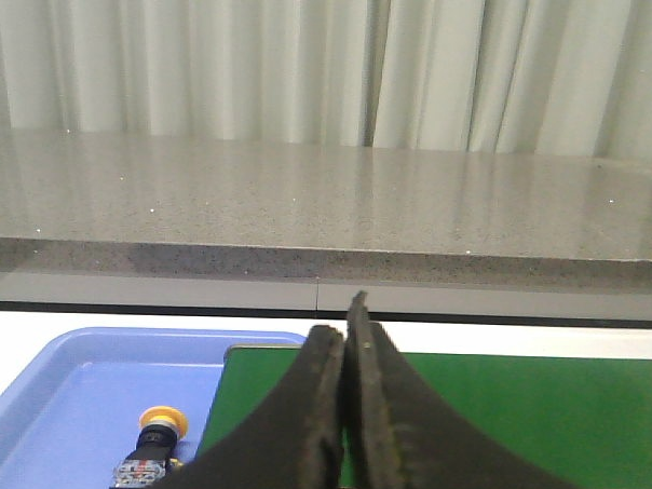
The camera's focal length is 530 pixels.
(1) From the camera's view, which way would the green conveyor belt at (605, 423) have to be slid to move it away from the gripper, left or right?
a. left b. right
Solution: b
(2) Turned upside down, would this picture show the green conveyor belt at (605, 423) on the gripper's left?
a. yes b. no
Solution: a
